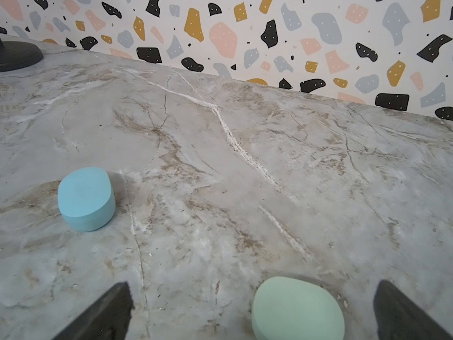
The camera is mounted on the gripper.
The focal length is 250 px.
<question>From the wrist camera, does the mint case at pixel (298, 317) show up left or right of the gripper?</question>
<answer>right</answer>
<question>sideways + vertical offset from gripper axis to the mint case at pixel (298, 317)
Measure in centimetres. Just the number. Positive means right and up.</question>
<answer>2.8, -7.2</answer>
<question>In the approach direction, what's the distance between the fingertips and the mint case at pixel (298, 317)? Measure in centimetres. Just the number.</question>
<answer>3.7</answer>
